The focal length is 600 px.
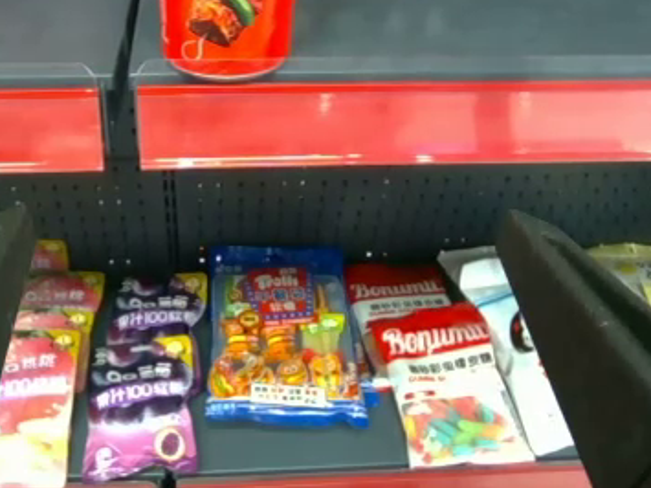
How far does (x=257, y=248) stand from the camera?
2.394 feet

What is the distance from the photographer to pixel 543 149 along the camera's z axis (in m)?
0.322

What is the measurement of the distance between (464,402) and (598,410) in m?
0.555

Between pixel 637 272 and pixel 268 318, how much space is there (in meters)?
0.482

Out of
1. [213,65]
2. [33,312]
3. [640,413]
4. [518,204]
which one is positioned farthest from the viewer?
[518,204]

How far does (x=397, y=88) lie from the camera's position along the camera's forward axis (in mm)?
295

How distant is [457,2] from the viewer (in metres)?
0.375

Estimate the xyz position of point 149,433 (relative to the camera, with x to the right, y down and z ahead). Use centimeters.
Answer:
(-17.0, 18.5, 55.6)

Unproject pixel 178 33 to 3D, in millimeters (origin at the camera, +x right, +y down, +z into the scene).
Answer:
(-69, -99, 277)

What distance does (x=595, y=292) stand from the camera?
108 mm

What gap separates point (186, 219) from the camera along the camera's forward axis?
27.71 inches

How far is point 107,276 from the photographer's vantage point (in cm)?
70.8

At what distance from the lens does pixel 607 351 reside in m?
0.098

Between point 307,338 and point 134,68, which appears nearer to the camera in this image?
point 134,68

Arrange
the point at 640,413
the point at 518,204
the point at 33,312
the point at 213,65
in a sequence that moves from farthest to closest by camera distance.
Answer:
the point at 518,204 > the point at 33,312 > the point at 213,65 > the point at 640,413

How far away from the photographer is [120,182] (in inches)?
25.68

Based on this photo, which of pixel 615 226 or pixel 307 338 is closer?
pixel 307 338

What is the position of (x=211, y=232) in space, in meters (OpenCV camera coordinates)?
(-0.140, -0.014, 0.723)

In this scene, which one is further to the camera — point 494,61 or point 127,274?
point 127,274

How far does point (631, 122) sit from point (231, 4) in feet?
0.678

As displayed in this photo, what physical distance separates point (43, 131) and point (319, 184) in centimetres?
46.0

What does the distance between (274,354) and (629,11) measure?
0.419 meters

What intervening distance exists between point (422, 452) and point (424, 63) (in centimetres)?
42.3
